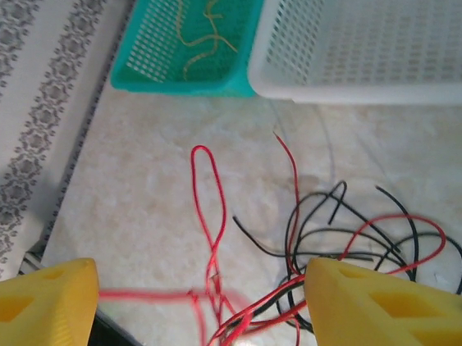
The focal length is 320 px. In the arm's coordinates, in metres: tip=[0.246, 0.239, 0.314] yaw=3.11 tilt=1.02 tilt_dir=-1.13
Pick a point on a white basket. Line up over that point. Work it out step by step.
White basket: pixel (359, 26)
Spot straight below the gripper: (383, 286)
Offset right in the picture ≈ 0.039 m (measured parallel to the ground, though from here the point appears left of the landing spot)
Offset up in the picture ≈ 0.305 m
Picture right, in the arm's axes = (cos(yaw), sin(yaw)) = (cos(3.11), sin(3.11)) = (-1.000, 0.032)
Picture up, in the arm's axes = (-sin(yaw), cos(yaw)) = (-0.032, -1.000)
Move = offset right * picture right + offset up * picture up = 0.039 * (-1.000, 0.032) + 0.305 * (-0.032, -1.000) = (-0.049, -0.304) m
New position = tip + move = (0.246, 0.239) + (-0.049, -0.304) = (0.197, -0.065) m
Length of the move = sqrt((-0.049)^2 + (-0.304)^2) = 0.308 m
Lined up before the move (within 0.02 m)? 0.308 >= 0.02, so no
